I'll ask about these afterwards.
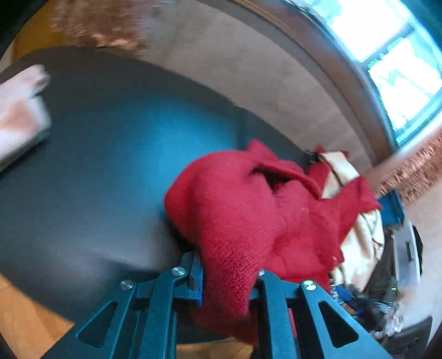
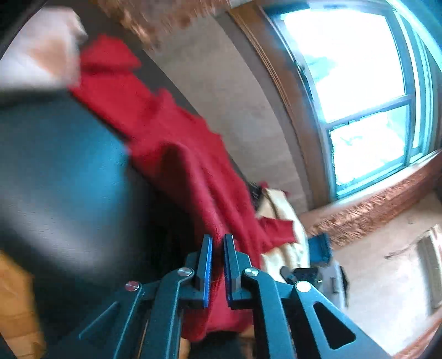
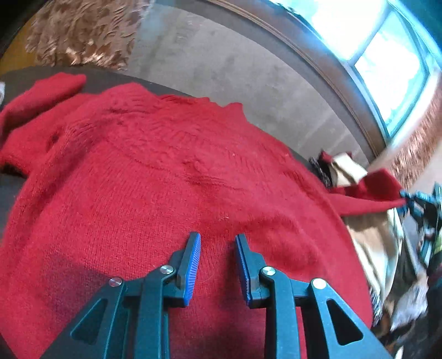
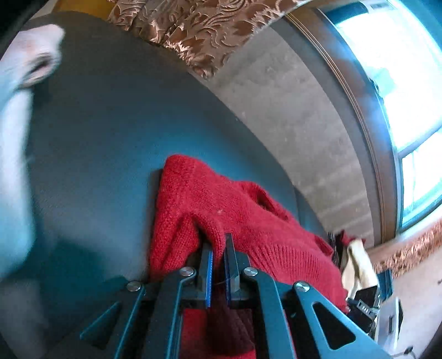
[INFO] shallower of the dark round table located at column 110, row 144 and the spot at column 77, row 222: The spot at column 77, row 222.
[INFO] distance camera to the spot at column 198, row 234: 108 mm.
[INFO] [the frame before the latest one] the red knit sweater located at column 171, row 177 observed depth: 142 mm.
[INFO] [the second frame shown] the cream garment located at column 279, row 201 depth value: 657 mm.
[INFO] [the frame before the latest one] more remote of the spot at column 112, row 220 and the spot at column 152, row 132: The spot at column 152, row 132.
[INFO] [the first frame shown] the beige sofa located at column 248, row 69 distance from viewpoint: 522 mm.
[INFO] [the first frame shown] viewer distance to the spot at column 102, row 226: 143 mm.
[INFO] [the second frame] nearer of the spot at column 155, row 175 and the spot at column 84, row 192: The spot at column 84, row 192.
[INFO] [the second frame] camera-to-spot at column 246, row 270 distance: 77 mm.
